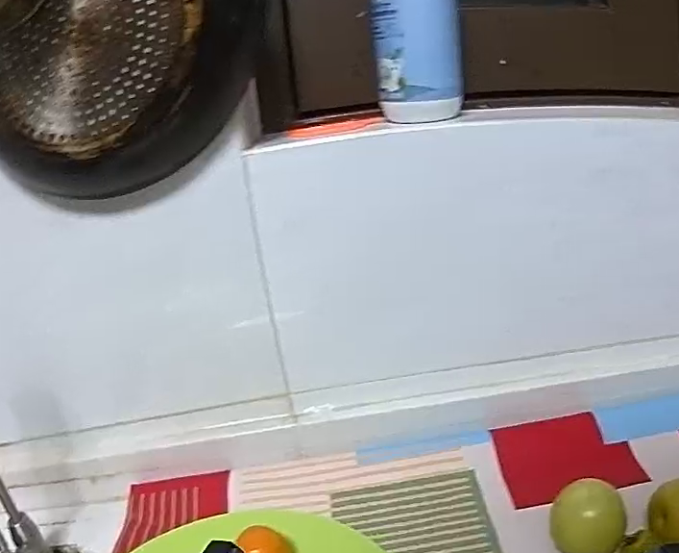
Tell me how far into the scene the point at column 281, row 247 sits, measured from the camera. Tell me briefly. Depth: 0.417m.
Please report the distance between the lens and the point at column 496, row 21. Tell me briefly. The camera is 0.436m from the point at column 496, row 21.
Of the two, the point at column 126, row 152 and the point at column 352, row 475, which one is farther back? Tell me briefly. The point at column 352, row 475 lies farther out.
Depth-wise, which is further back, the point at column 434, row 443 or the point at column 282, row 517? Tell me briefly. The point at column 434, row 443 sits farther back.
